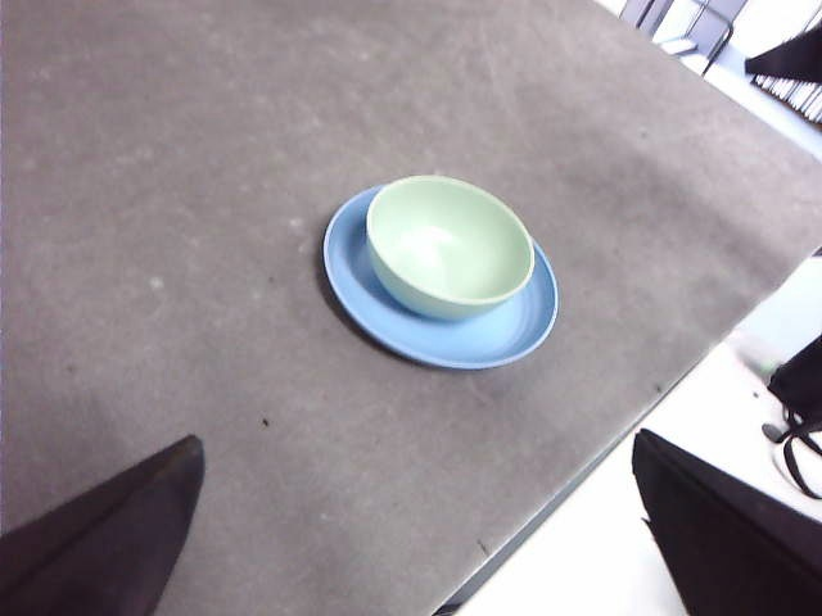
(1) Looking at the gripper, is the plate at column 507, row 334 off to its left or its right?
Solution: Right!
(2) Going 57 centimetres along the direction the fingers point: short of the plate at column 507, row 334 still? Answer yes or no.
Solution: no
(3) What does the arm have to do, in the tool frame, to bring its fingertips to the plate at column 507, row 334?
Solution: Right 7.0 centimetres; down 11.4 centimetres; forward 33.1 centimetres
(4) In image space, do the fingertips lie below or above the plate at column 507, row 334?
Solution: Below
